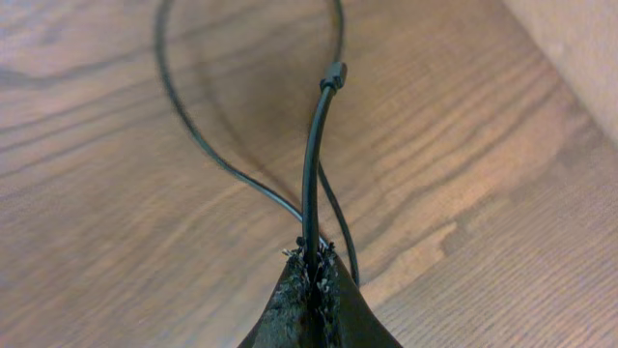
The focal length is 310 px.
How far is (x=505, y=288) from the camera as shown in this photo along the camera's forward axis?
0.222 m

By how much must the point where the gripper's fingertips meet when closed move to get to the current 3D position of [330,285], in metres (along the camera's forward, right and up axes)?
(-0.021, 0.006, 0.008)

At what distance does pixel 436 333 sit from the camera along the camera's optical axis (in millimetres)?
213

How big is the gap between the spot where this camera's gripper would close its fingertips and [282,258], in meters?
0.122

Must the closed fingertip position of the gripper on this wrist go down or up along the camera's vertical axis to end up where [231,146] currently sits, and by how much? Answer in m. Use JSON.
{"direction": "up", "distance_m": 0.054}

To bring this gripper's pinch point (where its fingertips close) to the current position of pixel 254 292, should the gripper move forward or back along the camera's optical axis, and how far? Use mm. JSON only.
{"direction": "forward", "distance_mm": 114}

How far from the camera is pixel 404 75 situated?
249mm

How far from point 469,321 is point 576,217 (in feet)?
0.387

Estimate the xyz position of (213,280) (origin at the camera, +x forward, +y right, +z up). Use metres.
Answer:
(0.208, -0.062, -0.072)

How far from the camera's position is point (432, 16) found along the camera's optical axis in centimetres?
26.3

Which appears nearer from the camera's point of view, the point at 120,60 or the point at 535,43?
the point at 120,60

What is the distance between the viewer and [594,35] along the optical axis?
24.3 centimetres

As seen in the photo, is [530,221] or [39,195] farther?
[530,221]

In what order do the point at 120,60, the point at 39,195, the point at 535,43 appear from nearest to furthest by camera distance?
the point at 39,195
the point at 120,60
the point at 535,43

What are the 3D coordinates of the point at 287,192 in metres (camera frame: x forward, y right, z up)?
(0.224, -0.013, -0.014)

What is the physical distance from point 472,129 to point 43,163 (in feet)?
1.034

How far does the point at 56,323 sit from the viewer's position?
19.6 cm

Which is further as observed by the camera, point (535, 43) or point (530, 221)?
point (535, 43)

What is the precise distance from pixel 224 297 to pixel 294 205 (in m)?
0.077

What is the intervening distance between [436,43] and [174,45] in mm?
211

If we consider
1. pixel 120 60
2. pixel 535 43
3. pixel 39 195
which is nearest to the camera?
pixel 39 195

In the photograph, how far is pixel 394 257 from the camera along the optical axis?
0.221m

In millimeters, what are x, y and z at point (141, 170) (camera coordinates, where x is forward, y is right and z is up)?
(219, -115, 1)

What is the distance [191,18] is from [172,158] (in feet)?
0.370

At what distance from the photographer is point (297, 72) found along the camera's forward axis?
9.55 inches

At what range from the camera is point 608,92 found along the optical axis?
0.254 meters

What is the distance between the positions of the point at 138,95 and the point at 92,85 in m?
0.034
